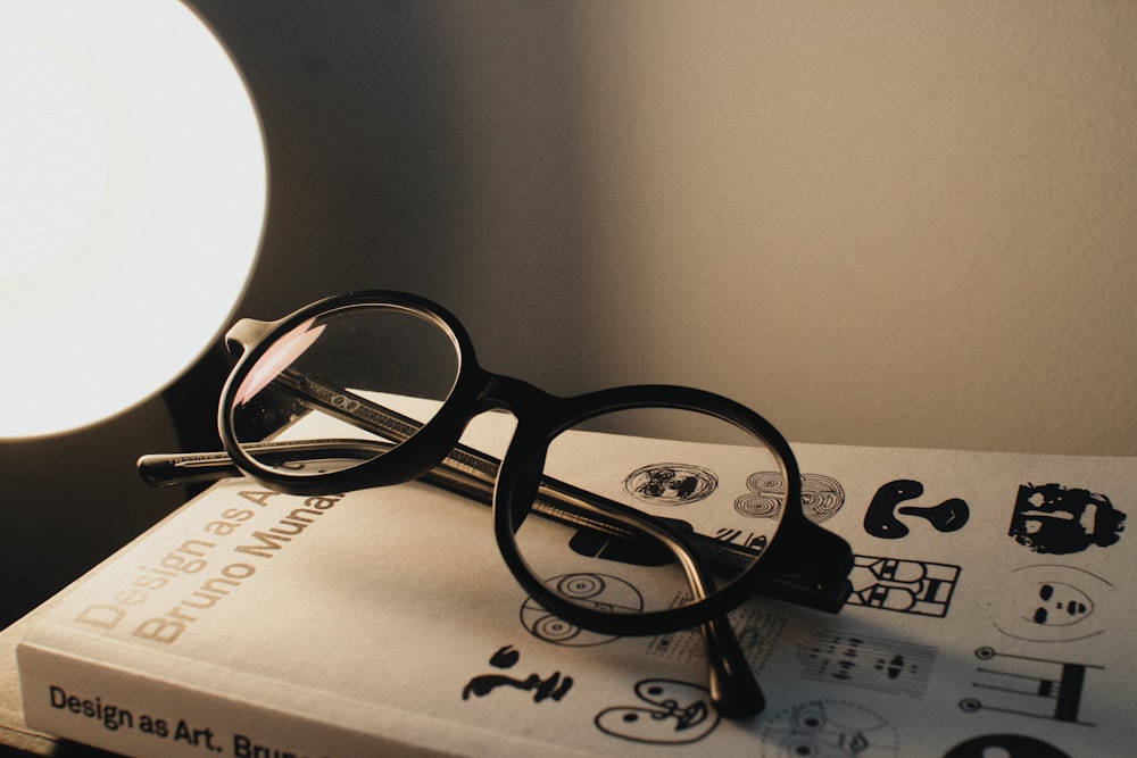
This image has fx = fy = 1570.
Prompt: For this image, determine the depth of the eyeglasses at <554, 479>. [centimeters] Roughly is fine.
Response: 34 centimeters

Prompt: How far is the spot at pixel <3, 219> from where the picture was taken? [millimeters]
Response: 337 millimeters

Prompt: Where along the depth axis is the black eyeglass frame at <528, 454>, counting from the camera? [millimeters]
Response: 307 millimeters

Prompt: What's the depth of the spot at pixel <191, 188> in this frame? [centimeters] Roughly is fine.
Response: 34 centimeters

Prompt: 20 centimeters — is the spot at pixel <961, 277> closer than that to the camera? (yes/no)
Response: no

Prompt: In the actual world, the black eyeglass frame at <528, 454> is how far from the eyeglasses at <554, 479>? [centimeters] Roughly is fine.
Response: 3 centimeters

